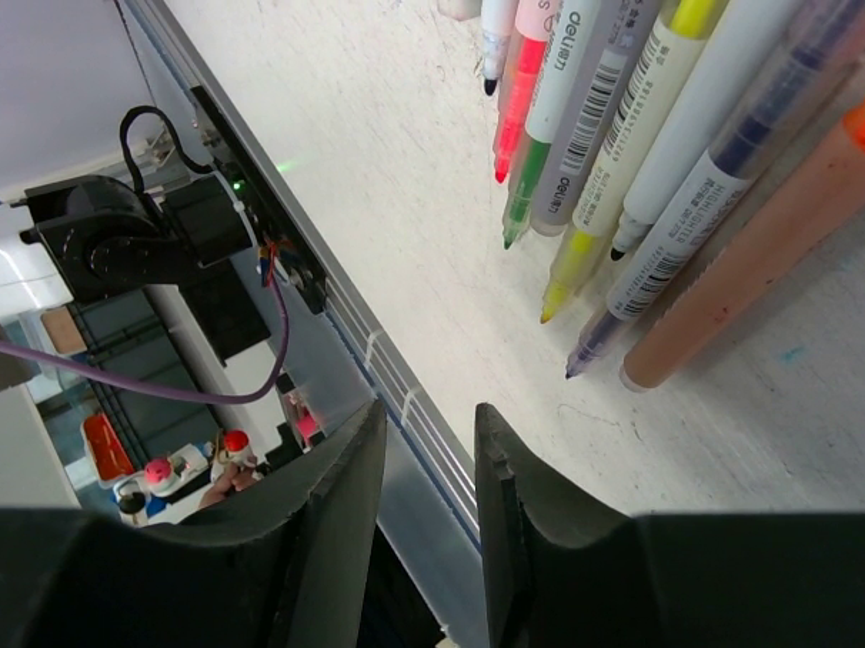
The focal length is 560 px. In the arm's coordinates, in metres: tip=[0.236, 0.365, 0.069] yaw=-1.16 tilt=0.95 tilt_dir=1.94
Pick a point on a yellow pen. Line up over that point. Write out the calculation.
Yellow pen: at (685, 22)
Spot straight below the gripper: (575, 330)
Offset right in the image ≈ 0.015 m
Offset up in the image ≈ 0.093 m
Image right, in the arm's axes = (cos(yaw), sin(yaw)) = (cos(-1.16), sin(-1.16)) = (0.399, -0.917)
Image up, in the arm's axes = (-sin(yaw), cos(yaw)) = (0.917, 0.399)
Move = offset right × image right + offset up × image up = 0.015 × (0.399, -0.917) + 0.093 × (0.917, 0.399) = (0.091, 0.023) m
Target = tip + move = (0.236, 0.365) + (0.091, 0.023) = (0.327, 0.388) m
Distance to move = √(0.091² + 0.023²) = 0.094 m
Already lined up (within 0.02 m)? 0.094 ≥ 0.02, so no
